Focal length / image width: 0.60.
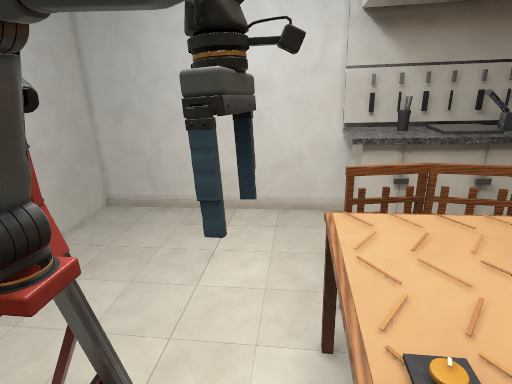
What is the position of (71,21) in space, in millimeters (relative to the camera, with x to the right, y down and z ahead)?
(-1883, -1740, 3201)

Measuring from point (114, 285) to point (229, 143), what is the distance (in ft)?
5.956

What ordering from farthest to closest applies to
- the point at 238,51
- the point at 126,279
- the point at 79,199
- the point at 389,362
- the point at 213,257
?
the point at 79,199 > the point at 213,257 > the point at 126,279 > the point at 389,362 > the point at 238,51

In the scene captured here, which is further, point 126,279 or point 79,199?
point 79,199

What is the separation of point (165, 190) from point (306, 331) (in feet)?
8.145

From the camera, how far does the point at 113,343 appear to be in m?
1.771

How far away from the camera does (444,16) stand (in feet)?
8.886

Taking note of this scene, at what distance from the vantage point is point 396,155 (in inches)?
104.11

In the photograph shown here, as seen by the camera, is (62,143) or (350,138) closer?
(350,138)

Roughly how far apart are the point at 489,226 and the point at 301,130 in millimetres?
2181

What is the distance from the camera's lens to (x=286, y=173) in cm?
344.5

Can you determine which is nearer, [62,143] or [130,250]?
[130,250]

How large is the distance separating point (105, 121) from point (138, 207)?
1043mm

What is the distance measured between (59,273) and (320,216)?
9.313 ft

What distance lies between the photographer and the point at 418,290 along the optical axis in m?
0.924

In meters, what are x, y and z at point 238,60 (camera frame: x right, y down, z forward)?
(-0.019, -0.144, 0.343)

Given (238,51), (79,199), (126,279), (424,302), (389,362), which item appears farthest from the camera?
(79,199)

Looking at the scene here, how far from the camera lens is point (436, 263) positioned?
1053 mm

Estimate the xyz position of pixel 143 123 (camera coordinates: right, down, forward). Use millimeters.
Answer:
(-1246, -758, 3473)

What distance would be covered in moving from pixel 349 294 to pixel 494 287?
42.6cm

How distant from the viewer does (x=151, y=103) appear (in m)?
3.386

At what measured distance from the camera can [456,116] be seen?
9.701ft

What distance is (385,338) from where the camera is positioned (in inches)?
29.86
